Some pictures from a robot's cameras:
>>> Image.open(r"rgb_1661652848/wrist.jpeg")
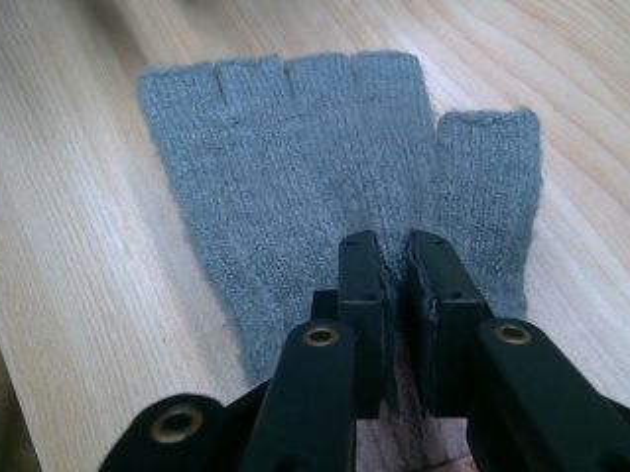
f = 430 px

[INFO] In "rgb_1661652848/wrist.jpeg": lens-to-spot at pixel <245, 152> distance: 12.4 cm
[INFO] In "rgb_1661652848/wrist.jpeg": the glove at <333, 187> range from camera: 11.6 cm
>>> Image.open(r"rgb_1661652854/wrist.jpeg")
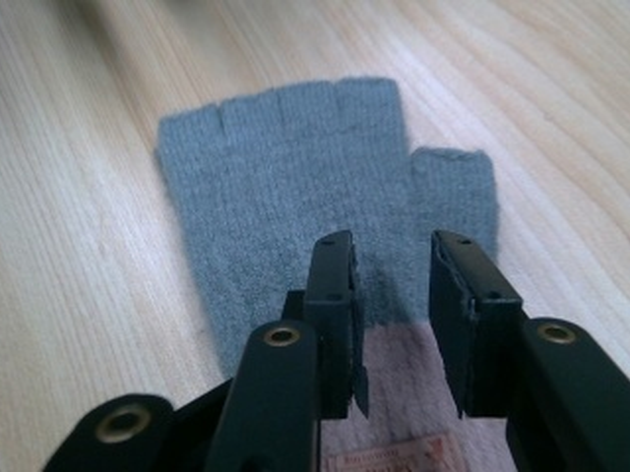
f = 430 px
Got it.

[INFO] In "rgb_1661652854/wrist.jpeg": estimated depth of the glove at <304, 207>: 15.2 cm
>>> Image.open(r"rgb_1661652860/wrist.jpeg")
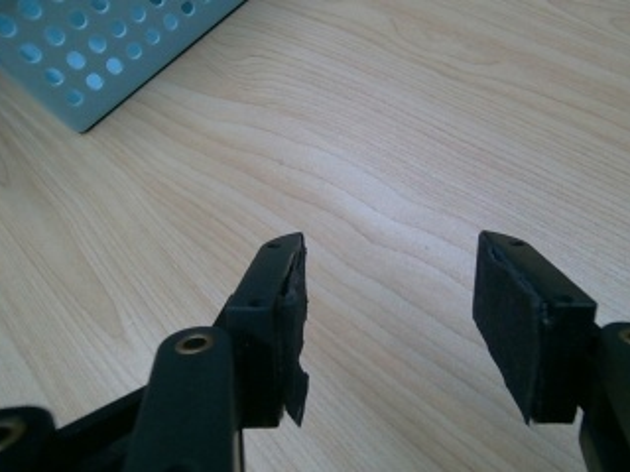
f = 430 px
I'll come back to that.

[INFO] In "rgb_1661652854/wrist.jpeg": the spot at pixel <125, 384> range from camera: 14.8 cm
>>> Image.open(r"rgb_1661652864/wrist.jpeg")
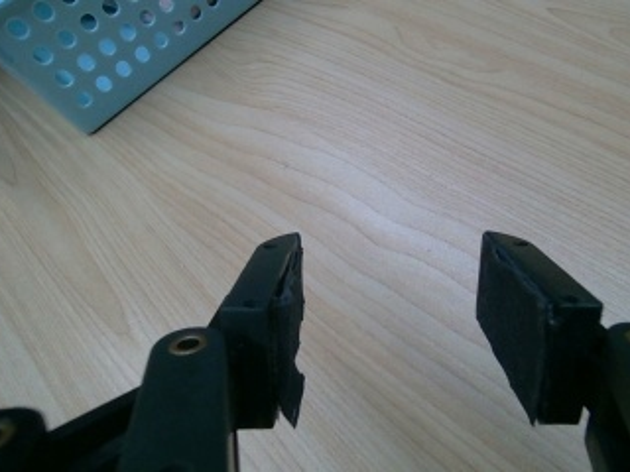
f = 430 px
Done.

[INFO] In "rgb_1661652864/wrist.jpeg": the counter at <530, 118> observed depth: 21.1 cm
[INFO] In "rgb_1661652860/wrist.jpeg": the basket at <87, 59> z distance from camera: 25.5 cm
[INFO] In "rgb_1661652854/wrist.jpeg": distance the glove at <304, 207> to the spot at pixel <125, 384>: 8.4 cm
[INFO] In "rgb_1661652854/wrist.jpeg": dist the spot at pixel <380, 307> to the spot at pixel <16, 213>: 13.9 cm
